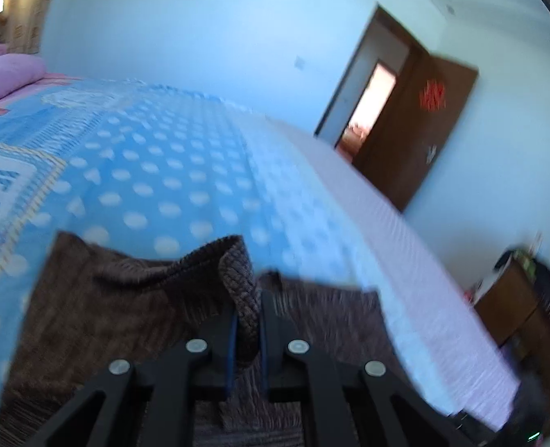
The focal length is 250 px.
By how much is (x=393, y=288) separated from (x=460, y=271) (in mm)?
1848

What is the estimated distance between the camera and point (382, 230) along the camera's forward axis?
0.627m

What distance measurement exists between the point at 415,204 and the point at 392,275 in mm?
2065

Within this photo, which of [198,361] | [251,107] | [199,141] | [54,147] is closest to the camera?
[198,361]

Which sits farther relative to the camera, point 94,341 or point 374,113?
point 374,113

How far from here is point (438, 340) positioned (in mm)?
352

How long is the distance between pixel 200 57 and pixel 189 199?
1831 mm

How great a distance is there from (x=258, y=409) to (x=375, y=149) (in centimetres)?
285.4

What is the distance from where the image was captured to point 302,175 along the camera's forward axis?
66.5cm

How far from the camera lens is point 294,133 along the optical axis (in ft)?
3.715

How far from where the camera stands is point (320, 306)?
0.270m

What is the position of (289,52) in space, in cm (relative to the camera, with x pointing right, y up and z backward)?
(16.2, 145.1, -177.7)

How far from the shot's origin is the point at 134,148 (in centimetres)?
41.3

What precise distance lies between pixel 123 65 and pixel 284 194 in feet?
6.212

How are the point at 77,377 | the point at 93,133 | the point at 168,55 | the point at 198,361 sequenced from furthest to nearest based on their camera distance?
1. the point at 168,55
2. the point at 93,133
3. the point at 77,377
4. the point at 198,361

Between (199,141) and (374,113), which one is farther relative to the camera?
(374,113)

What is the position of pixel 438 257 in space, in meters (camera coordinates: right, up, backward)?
(1.459, -0.277, -1.867)

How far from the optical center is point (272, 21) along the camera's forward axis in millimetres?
1564

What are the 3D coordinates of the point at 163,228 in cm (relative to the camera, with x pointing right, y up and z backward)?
(-14.1, -0.5, -29.5)

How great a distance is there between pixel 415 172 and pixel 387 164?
374 mm

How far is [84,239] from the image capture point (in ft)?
0.723

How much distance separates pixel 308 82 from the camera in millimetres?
1989

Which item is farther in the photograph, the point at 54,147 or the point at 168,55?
the point at 168,55
